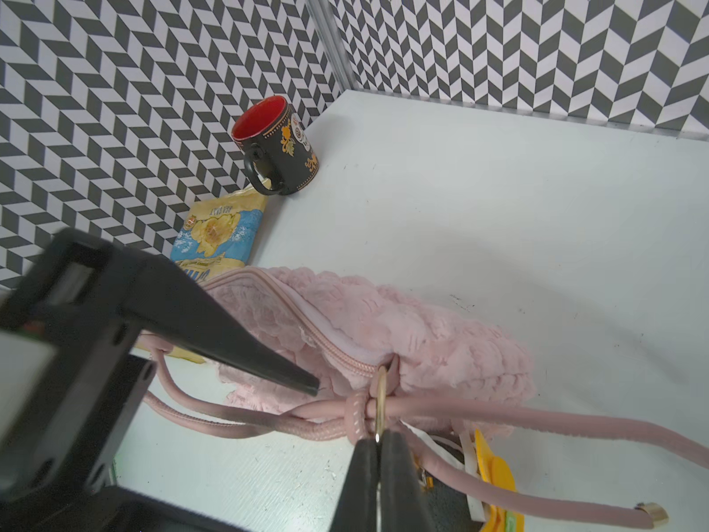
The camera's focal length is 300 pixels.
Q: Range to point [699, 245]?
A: about 26.6 centimeters
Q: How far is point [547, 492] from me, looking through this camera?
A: about 21.3 centimeters
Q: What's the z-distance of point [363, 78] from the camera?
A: about 61.0 centimeters
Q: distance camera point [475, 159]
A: about 41.3 centimeters
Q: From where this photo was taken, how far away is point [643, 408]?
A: about 22.0 centimeters
